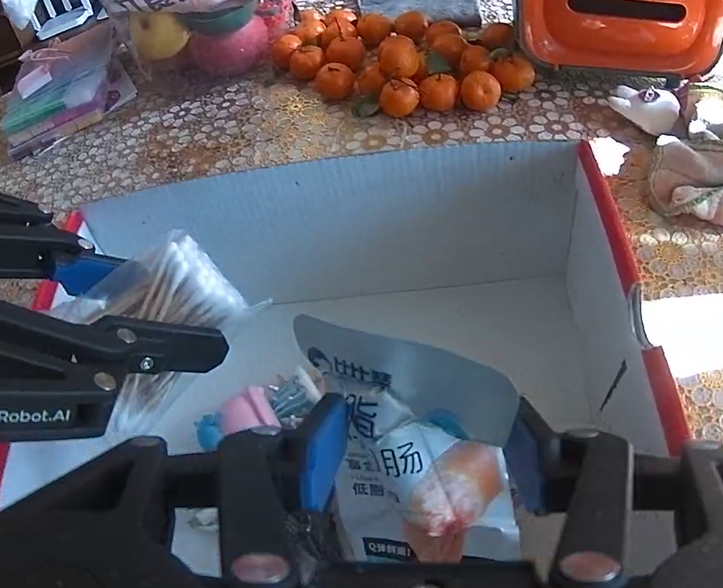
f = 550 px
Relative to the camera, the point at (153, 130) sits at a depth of 51.0 cm.
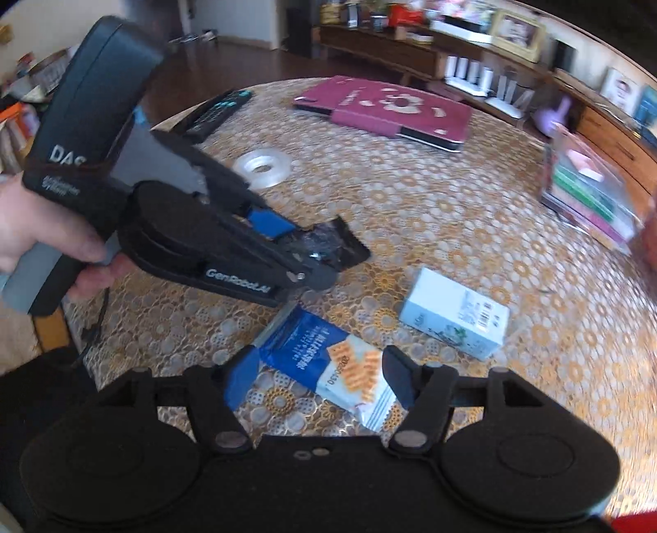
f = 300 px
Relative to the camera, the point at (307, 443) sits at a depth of 5.2 cm.
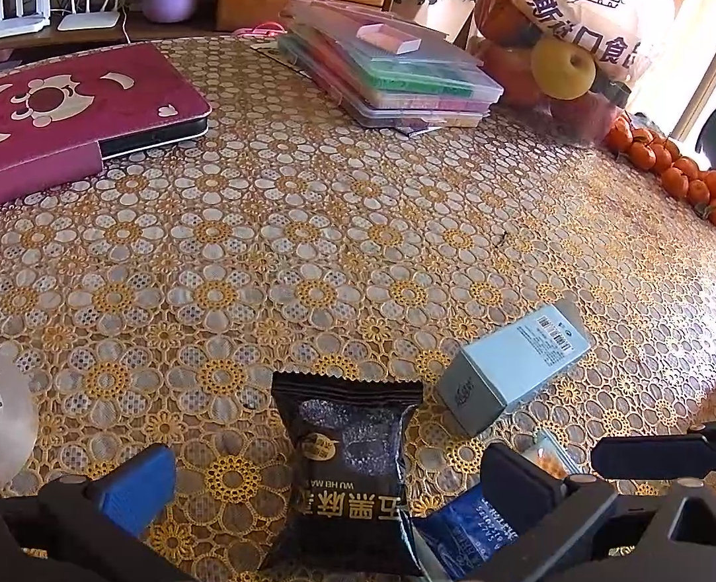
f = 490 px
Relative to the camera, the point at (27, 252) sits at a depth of 21.5 cm.
